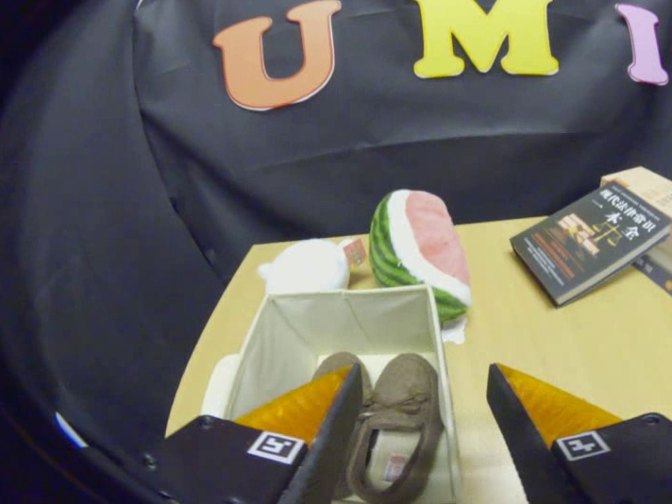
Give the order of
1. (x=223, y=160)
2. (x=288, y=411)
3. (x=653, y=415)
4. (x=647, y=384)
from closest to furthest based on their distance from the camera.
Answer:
(x=653, y=415)
(x=288, y=411)
(x=647, y=384)
(x=223, y=160)

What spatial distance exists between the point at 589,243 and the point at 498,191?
1.132 ft

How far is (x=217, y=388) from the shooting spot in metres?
0.441

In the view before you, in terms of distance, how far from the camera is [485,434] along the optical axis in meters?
0.271

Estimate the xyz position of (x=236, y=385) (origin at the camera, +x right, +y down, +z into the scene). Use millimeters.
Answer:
(-114, 152, 271)

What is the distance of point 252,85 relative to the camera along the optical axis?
0.642 m

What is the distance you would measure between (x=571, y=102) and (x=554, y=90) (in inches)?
2.37

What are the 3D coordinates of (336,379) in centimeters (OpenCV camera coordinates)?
(-0.4, 7.2, 14.0)

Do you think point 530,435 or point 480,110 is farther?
point 480,110

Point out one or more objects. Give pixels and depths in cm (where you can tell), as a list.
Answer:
- dark-covered book (591,243): 37.1 cm
- plush watermelon slice (418,250): 41.6 cm
- storage box (426,311)
- white plush toy (305,267): 49.6 cm

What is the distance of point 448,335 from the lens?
41.9 centimetres

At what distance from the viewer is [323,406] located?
0.370ft

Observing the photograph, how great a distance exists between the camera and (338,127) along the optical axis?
0.671 metres

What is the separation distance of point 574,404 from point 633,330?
0.404 meters

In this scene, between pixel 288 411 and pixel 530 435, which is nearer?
pixel 530 435

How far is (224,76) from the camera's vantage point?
636 millimetres

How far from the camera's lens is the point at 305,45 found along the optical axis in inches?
22.18

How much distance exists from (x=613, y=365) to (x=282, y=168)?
83.2 cm
